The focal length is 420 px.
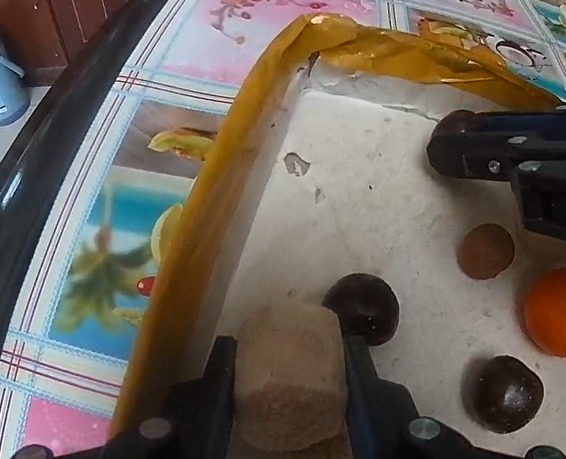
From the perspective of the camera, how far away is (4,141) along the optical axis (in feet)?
3.862

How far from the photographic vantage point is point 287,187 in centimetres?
17.1

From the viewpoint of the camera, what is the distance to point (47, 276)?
5.78 inches

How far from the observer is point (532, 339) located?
0.448 ft

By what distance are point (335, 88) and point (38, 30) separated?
4.434 ft

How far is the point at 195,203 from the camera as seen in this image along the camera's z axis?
0.366 ft

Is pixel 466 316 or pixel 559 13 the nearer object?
pixel 466 316

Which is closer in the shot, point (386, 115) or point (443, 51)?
point (443, 51)

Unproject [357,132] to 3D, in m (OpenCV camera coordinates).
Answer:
(0.034, -0.045, 0.188)

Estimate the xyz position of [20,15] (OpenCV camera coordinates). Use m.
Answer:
(-0.853, -0.700, 1.032)

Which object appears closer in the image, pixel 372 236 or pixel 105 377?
pixel 105 377

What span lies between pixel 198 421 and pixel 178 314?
0.113 feet

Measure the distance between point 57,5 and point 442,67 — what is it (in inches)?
52.40

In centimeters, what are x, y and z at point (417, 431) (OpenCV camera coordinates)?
(2.6, 4.0, 7.2)

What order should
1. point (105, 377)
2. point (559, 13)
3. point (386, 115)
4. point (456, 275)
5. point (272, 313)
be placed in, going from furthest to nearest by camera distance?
point (559, 13) > point (386, 115) > point (456, 275) > point (105, 377) > point (272, 313)

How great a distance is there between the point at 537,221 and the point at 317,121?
118mm

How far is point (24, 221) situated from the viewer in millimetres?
158

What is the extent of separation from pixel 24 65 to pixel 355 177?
151.0cm

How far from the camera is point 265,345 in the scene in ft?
0.328

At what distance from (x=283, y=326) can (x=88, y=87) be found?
17.4 cm

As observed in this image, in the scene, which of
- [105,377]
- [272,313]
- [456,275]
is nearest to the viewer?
[272,313]

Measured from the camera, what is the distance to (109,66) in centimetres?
20.8

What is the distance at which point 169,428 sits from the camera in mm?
74
